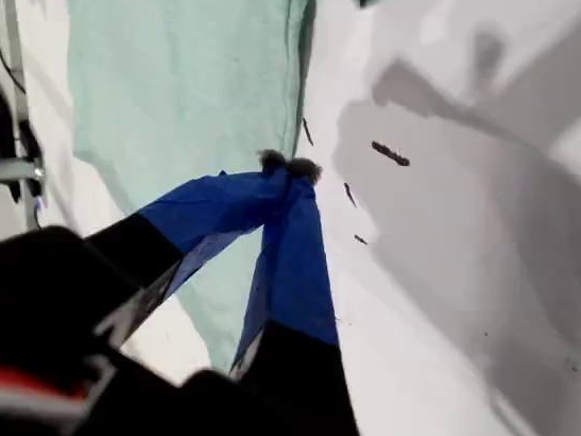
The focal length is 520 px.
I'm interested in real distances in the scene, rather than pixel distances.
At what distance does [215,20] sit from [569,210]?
0.553 feet

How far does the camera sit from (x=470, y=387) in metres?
0.179

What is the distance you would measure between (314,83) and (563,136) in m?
0.095

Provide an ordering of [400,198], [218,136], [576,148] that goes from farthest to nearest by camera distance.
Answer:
[218,136] → [400,198] → [576,148]

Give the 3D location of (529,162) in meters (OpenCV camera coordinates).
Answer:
(0.065, -0.015, 0.146)

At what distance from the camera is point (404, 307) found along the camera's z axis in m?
0.194

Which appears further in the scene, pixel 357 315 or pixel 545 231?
pixel 357 315

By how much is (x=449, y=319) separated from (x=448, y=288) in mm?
11

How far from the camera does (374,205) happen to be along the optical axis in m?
0.194

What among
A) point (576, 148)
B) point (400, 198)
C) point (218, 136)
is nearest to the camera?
point (576, 148)

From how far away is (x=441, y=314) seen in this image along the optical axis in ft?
0.596

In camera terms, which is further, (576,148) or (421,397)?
(421,397)

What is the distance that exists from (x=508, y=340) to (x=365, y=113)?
88 millimetres

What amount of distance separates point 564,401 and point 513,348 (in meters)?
0.019

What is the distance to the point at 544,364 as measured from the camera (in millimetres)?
157

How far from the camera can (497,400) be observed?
172 millimetres

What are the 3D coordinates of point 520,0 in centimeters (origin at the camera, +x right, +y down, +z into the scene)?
(5.9, -5.6, 13.7)

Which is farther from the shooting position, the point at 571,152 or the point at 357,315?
the point at 357,315

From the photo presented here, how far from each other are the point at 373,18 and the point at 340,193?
65mm

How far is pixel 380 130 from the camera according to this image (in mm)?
183

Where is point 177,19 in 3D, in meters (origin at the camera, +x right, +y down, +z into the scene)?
(-0.057, -0.100, 0.260)

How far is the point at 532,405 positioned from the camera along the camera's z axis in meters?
0.163

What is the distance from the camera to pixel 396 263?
192 millimetres
